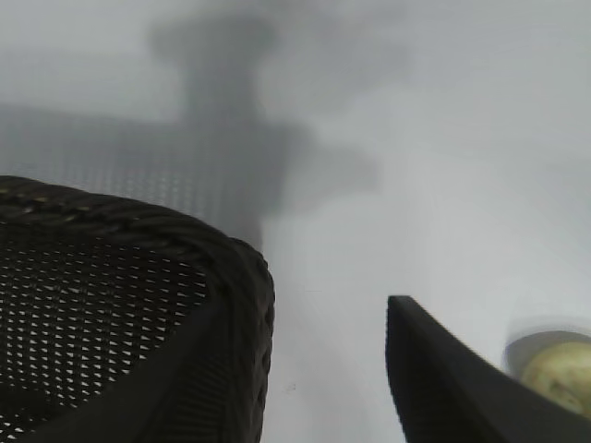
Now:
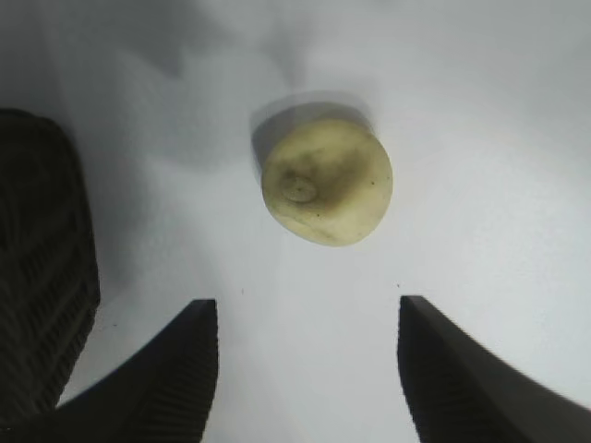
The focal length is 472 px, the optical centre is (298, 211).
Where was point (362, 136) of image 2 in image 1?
out of view
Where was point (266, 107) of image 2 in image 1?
[528, 320]
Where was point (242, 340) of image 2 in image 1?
out of view
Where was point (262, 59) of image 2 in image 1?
[532, 283]
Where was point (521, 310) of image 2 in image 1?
out of view
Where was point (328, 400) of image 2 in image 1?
out of view
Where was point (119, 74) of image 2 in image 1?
[410, 267]
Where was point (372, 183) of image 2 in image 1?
out of view
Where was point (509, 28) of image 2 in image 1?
out of view
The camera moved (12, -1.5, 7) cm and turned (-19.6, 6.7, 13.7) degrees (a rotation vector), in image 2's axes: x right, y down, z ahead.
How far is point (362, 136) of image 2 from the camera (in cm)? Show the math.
Same point in image 1: out of view, so can't triangulate
Estimated depth ≈ 21.5 cm
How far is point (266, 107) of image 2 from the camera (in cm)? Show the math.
Same point in image 1: (528, 320)
Lens distortion: small
With the camera's turn undone = (528, 320) rotated by (19.6, -6.7, -13.7) degrees = (462, 108)
Disparity in x = 462 - 266 = 196 px
Pixels from centre = 462 - 298 = 164 px
Depth = (focal length · move right - pixels from centre · move ahead) / disparity = (472 · 12 - 164 · 7) / 196 = (5664 - 1148) / 196 = 4516 / 196 = 23.0 cm
